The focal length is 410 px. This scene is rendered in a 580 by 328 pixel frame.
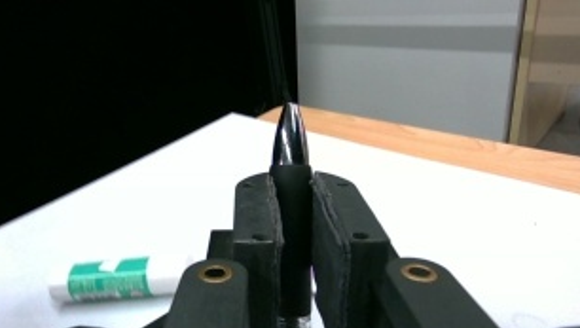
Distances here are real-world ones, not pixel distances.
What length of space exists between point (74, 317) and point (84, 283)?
0.084ft

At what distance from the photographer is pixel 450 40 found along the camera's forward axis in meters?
1.306

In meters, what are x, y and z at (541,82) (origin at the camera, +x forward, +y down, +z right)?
(1.239, -0.230, 0.709)

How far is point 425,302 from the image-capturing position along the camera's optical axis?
6.3cm

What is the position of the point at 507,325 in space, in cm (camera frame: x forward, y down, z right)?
(21.7, 8.3, 11.1)

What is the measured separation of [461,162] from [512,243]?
143 mm

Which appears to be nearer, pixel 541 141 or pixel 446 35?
pixel 446 35

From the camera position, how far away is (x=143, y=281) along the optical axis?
252 mm

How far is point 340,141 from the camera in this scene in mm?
431

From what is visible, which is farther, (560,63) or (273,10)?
(273,10)

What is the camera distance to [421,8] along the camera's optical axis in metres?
1.309

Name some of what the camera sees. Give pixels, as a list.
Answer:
- black pen [290, 230]

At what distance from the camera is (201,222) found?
0.336 m

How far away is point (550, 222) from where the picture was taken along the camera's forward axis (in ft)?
0.925

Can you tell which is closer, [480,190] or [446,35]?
[480,190]

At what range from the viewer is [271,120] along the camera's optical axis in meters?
0.554

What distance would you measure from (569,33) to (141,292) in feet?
4.225

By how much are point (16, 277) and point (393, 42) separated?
1321 mm
